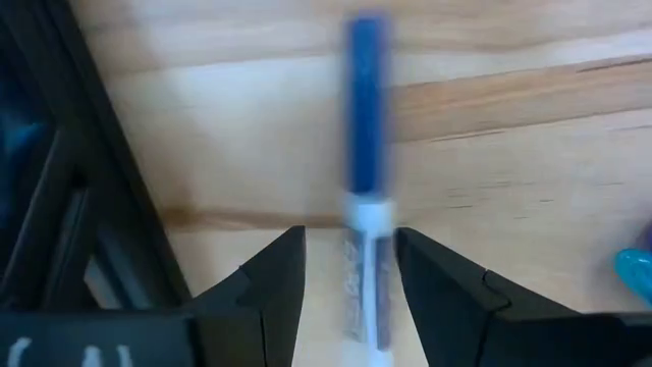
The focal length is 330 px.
the blue-capped marker at (363, 204) camera distance - 10.8 cm
Euclidean distance the blue-capped marker at (363, 204) to point (28, 245) - 9.2 cm
point (499, 122) vs point (358, 311) nearer - Point (499, 122)
measured depth of point (160, 176) - 12.4 cm
camera depth of point (494, 106) - 8.7 cm
point (28, 245) z-depth - 8.5 cm
dist point (366, 241) to point (358, 311) - 3.7 cm
point (366, 241) depth estimate - 11.5 cm
